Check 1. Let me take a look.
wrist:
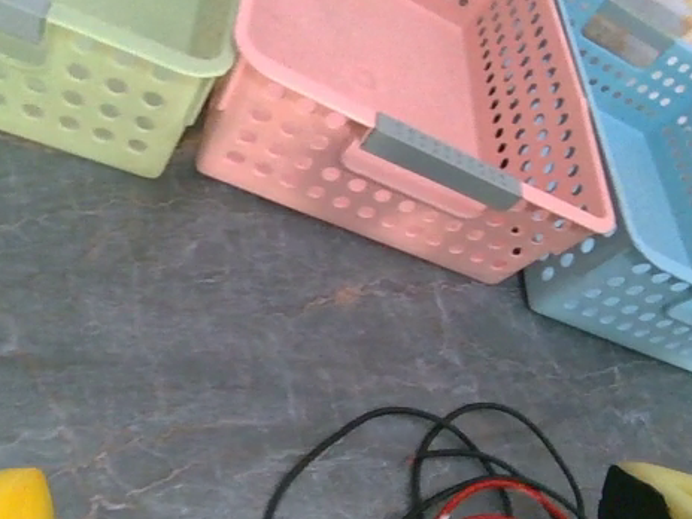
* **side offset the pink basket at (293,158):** left: 1.5 centimeters
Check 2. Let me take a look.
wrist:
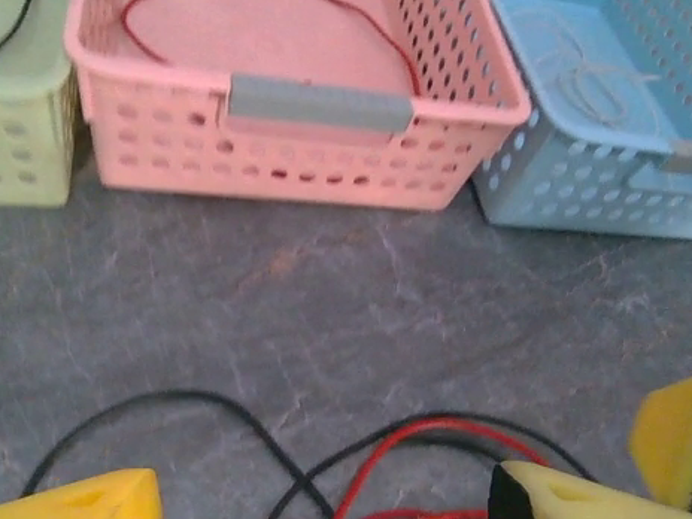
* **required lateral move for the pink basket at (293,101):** left
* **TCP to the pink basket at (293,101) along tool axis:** 18.0 centimeters
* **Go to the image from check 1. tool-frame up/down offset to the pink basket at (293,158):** up: 0.3 centimeters
